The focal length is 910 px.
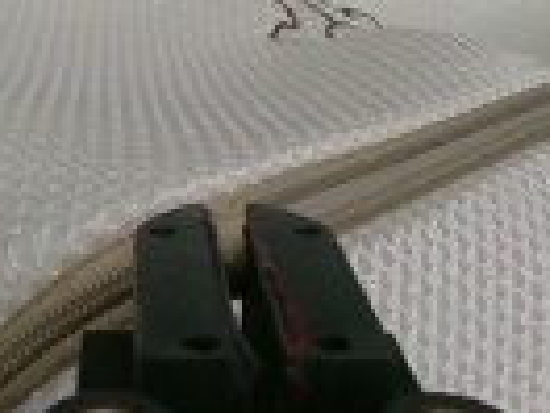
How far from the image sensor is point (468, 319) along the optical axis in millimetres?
171

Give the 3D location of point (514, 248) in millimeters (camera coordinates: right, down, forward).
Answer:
(45, 8, 183)

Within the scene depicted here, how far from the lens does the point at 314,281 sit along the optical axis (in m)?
0.093

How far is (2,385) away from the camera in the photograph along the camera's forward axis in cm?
11.7

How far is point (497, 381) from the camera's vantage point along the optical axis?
0.552 ft

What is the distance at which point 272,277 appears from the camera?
0.094 metres

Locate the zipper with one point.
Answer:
[543,110]

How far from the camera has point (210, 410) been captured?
0.260 feet

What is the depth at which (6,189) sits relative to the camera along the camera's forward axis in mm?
152

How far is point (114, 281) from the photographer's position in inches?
5.07

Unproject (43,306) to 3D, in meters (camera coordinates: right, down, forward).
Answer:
(-0.033, 0.014, 0.124)
